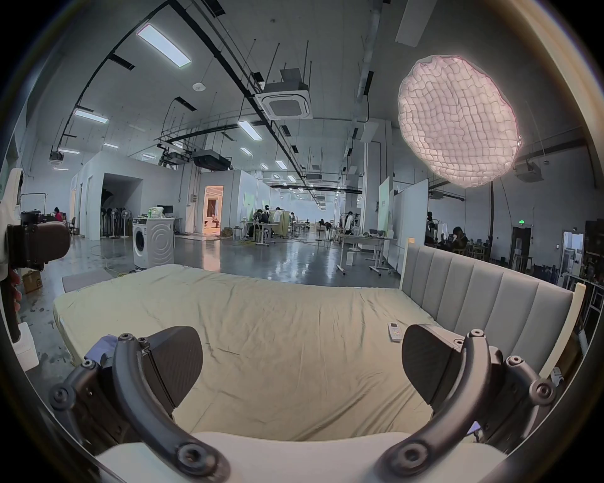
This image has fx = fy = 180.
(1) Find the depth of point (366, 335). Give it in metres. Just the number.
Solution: 0.64
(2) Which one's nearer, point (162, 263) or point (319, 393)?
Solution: point (319, 393)
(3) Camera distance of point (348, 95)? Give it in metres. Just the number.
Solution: 4.38
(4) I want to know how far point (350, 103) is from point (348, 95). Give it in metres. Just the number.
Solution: 0.41
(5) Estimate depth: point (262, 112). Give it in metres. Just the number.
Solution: 4.13
